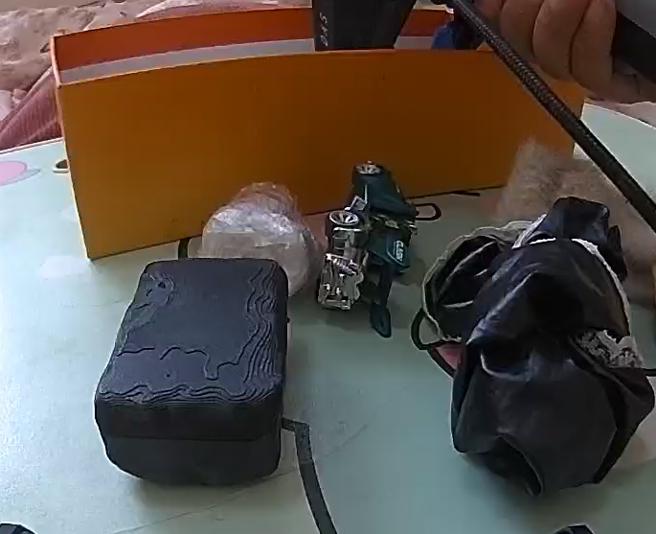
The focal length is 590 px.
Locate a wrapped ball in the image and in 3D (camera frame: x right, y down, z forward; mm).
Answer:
(259, 233), at (-21, -11, 181)

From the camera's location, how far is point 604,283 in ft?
0.420

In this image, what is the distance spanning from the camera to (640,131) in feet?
1.360

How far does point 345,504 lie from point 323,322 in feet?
0.219

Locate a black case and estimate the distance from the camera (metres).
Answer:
(196, 374), 0.123 metres

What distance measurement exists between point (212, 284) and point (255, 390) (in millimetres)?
40

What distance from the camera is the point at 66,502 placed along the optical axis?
121mm

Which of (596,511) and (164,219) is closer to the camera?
(596,511)

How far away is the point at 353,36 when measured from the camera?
219 mm

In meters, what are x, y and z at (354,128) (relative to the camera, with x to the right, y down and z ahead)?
(0.011, -0.055, 0.229)

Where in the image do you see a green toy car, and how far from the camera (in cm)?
[371,249], 17.3 cm

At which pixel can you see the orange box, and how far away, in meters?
(293, 143), 0.221 meters

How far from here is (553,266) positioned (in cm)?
12.6

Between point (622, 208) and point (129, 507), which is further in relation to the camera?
point (622, 208)

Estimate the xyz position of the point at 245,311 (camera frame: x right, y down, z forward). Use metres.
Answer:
(-0.020, 0.011, 0.142)

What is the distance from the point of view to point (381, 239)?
173 millimetres

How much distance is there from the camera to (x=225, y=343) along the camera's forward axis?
131mm

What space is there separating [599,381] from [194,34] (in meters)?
0.270

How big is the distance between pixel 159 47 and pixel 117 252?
13.9cm

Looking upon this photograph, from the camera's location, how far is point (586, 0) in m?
0.159

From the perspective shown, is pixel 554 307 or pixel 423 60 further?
pixel 423 60
